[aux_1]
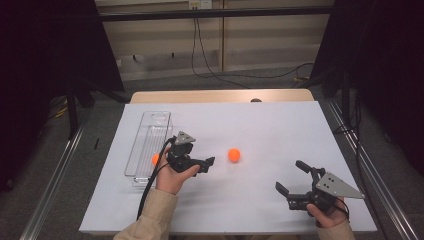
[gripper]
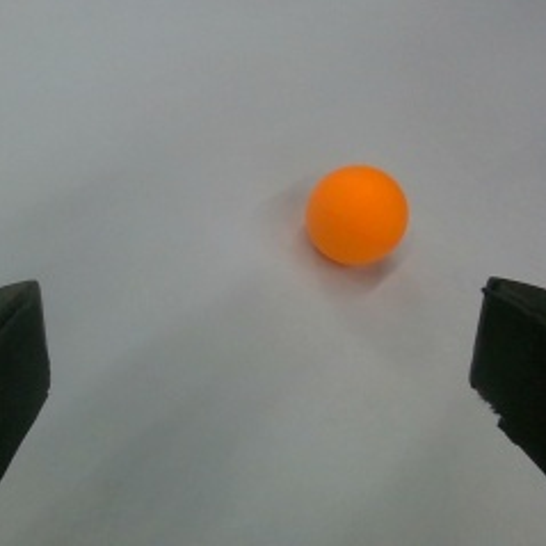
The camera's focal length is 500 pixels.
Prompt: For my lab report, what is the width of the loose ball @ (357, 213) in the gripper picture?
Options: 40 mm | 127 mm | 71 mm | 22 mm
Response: 40 mm

